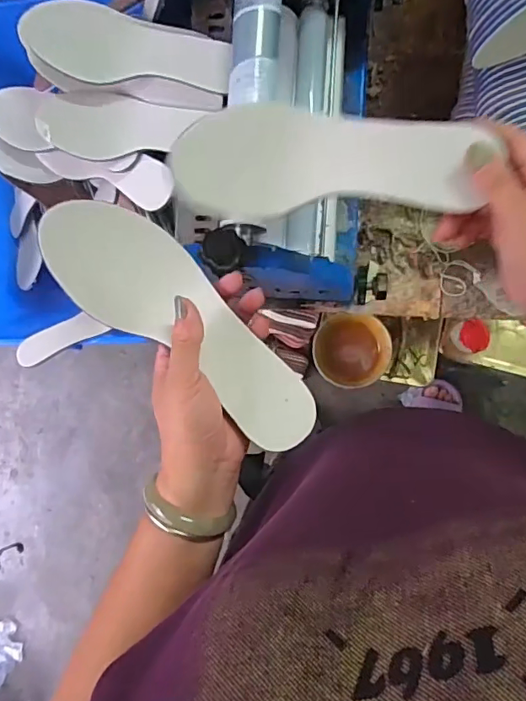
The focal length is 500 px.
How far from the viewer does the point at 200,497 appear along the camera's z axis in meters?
0.350

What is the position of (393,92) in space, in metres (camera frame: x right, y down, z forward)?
(0.177, -0.350, 0.681)

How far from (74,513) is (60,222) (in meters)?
1.368

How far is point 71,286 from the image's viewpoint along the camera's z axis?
0.354 m

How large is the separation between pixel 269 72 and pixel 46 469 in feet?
4.455

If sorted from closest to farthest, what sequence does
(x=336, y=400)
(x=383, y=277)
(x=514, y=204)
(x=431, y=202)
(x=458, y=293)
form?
1. (x=514, y=204)
2. (x=431, y=202)
3. (x=383, y=277)
4. (x=458, y=293)
5. (x=336, y=400)

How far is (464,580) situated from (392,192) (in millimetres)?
283

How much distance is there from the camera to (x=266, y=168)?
15.56 inches

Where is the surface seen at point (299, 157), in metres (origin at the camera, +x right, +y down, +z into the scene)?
(0.029, -0.151, 0.391)

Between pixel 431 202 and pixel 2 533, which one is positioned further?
pixel 2 533

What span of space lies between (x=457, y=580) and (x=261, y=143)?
325mm

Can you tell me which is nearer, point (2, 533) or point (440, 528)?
point (440, 528)

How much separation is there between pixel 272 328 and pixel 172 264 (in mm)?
740

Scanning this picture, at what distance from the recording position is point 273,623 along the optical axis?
0.194 meters

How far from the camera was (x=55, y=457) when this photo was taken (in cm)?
151.6

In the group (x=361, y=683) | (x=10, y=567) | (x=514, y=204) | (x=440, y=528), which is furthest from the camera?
(x=10, y=567)

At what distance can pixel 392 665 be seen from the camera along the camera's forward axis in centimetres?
17.5

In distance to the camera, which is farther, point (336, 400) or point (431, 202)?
point (336, 400)

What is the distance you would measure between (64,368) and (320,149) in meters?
1.302

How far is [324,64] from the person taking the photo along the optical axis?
0.584 metres

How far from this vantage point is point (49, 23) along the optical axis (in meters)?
0.534

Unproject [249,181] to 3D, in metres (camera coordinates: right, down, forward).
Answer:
(-0.010, -0.134, 0.397)

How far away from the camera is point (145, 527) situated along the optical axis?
36.3 cm
